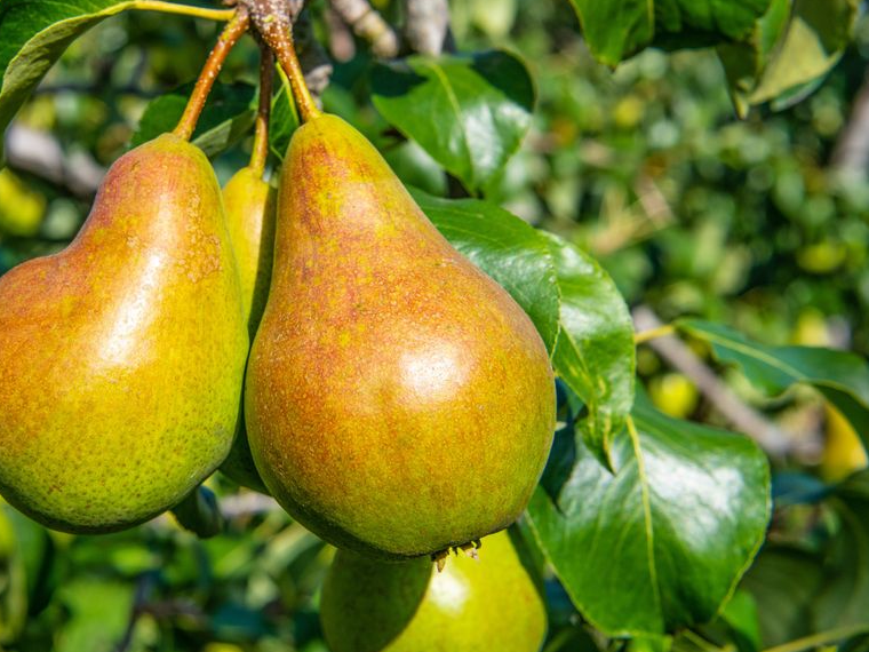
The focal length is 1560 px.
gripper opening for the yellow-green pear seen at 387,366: 6 cm
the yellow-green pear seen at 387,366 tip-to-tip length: 9 cm
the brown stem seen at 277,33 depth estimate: 37 cm
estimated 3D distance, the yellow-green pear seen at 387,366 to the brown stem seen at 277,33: 9 cm
